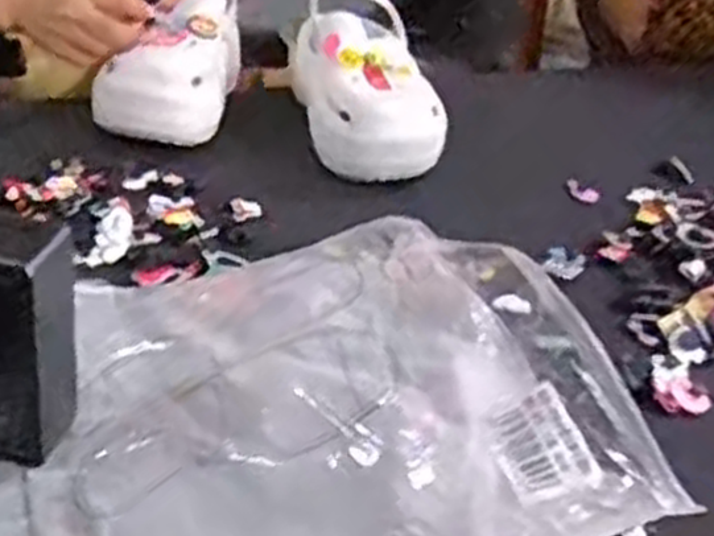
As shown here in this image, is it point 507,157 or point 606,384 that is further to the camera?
point 507,157

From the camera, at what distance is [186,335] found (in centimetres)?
63.5

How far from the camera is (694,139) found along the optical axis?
126.9 centimetres

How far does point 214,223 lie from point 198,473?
0.986 feet

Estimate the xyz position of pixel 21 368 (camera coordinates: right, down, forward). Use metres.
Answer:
(-0.170, 0.051, 0.511)

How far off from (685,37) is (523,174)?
0.958ft

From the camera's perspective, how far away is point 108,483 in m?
0.53

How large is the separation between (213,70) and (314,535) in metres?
0.50

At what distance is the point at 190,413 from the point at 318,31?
0.47 meters

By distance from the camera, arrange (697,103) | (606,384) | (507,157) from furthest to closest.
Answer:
(507,157)
(697,103)
(606,384)

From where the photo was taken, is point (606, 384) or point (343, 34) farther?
point (343, 34)

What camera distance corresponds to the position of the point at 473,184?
1578 millimetres

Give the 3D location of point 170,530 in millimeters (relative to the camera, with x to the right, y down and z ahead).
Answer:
(-92, 130, 504)

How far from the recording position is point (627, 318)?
742mm

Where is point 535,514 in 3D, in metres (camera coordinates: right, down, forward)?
(0.080, 0.111, 0.475)

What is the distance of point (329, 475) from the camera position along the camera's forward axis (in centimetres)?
50.4

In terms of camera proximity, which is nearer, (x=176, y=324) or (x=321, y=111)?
(x=176, y=324)

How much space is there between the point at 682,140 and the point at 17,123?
0.77 meters

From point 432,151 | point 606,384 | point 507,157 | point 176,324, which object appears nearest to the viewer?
point 606,384

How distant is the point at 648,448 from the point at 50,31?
0.62m

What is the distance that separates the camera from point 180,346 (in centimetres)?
62.6

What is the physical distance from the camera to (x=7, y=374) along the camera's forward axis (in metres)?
0.51

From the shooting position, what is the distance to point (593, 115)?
1383mm
